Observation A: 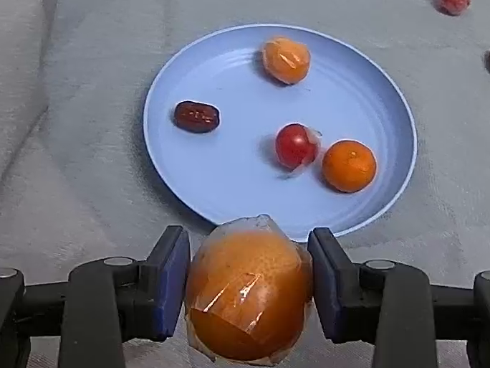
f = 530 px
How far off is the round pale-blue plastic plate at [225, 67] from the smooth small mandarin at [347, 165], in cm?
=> Estimated: 13.1 cm.
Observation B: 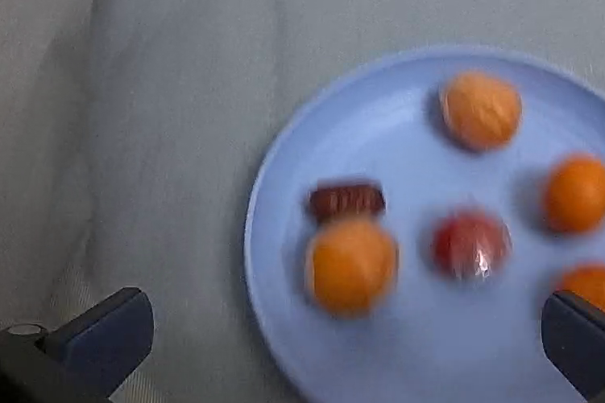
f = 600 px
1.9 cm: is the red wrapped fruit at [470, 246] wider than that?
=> Yes
